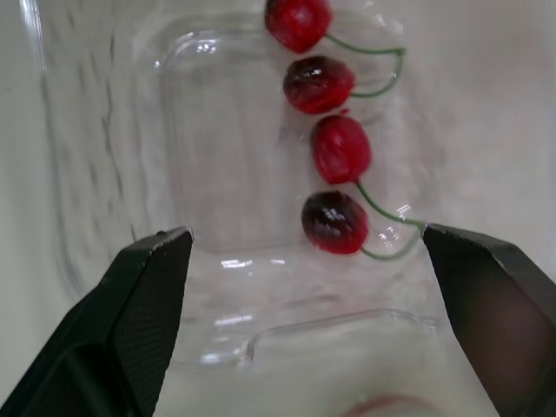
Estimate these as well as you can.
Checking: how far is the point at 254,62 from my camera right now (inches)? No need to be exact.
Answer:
6in
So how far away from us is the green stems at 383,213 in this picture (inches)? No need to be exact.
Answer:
7in
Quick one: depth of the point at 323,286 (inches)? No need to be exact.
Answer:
7in
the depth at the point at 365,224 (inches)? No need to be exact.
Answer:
6in
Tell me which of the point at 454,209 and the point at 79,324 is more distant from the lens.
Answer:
the point at 454,209
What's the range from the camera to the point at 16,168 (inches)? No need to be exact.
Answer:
6in
